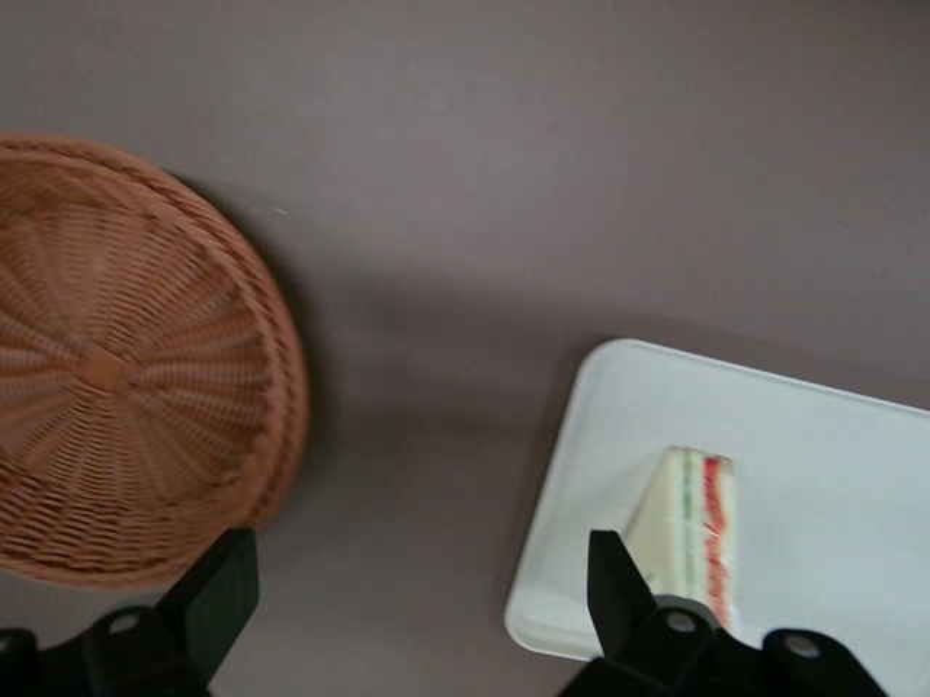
| side offset from the gripper to the sandwich | Right by 167 mm |
| sensor-to-tray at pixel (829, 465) distance | 426 mm |
| gripper lateral delta to the tray | Right by 287 mm |
| the sandwich forward offset from the fingertips along the gripper's pointing direction | 211 mm |
